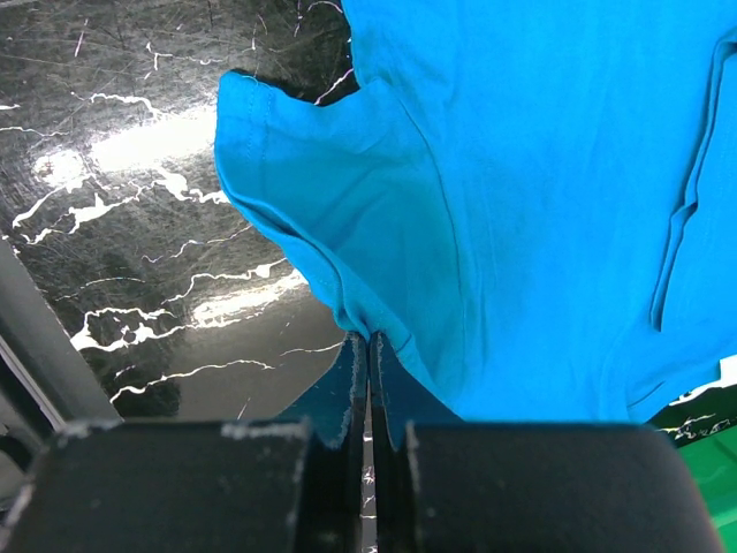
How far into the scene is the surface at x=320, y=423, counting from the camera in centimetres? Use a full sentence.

Measured from the camera, the surface at x=320, y=423 is 7.6 cm away.

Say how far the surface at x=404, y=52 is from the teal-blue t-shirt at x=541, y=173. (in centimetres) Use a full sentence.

The real-world distance between the surface at x=404, y=52 and the teal-blue t-shirt at x=541, y=173 is approximately 9.2 cm.

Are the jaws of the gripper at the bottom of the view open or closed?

Nearly or fully closed

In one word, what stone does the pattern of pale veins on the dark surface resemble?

Marble

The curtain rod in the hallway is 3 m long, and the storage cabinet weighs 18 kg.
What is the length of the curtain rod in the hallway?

3 m

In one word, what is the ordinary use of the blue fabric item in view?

Clothing

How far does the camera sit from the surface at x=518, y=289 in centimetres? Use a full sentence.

Measured from the camera, the surface at x=518, y=289 is 25.6 cm away.

